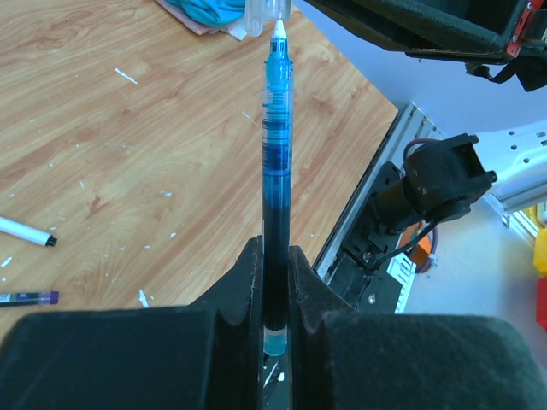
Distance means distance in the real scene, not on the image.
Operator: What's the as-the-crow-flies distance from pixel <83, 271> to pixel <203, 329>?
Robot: 11.0 in
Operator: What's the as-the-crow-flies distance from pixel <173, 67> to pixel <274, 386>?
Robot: 14.5 in
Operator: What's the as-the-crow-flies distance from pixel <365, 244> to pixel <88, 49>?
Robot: 15.3 in
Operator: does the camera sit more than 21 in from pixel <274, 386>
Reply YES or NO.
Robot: NO
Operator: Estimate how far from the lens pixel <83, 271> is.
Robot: 10.5 in
